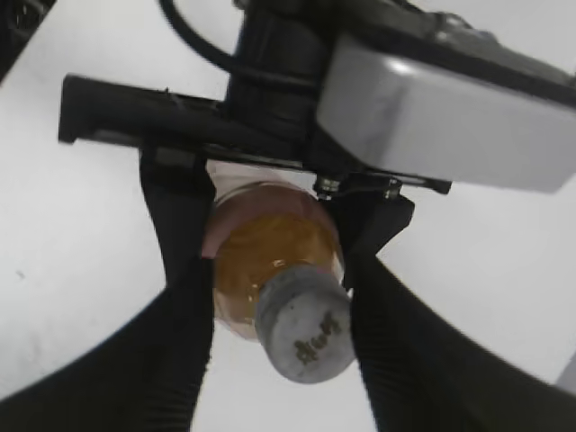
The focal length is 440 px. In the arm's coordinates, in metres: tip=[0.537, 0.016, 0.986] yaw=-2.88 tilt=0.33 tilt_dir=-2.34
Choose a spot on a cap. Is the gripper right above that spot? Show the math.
Cap: pixel (304, 335)
Spot straight below the gripper: (286, 292)
Gap right in the picture ≈ 0.003 m
Gap up in the picture ≈ -0.010 m
Picture right, in the arm's axes = (cos(yaw), sin(yaw)) = (cos(-2.88), sin(-2.88)) = (-0.966, -0.259)
Picture up, in the arm's axes = (-sin(yaw), cos(yaw)) = (0.259, -0.966)
Move = gap right × picture right + gap up × picture up = 0.003 × (-0.966, -0.259) + (-0.010) × (0.259, -0.966) = (-0.005, 0.009) m
Goal = tip + move = (0.537, 0.016) + (-0.005, 0.009) = (0.532, 0.025) m
Distance to move = √((-0.005)² + 0.009²) = 0.010 m
Lined up (within 0.02 m)? 0.010 < 0.02, so yes
